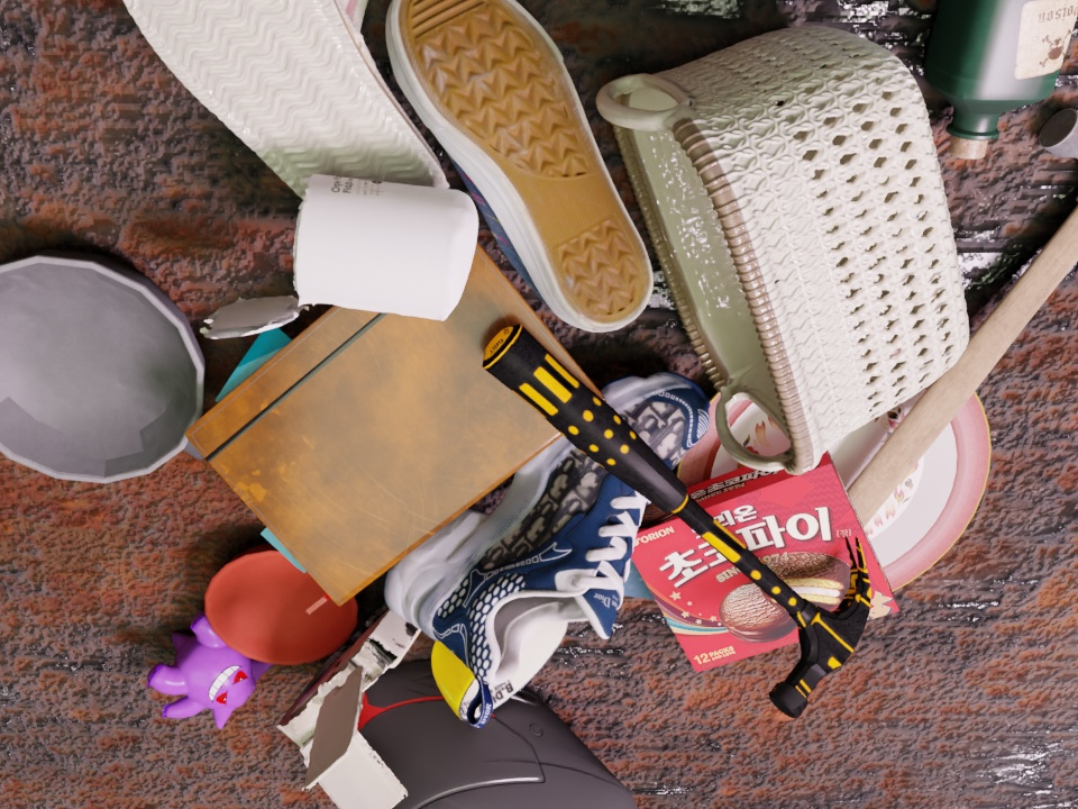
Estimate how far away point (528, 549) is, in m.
0.656
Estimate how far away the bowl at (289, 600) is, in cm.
83.6
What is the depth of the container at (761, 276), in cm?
60.1
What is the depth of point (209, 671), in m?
0.839
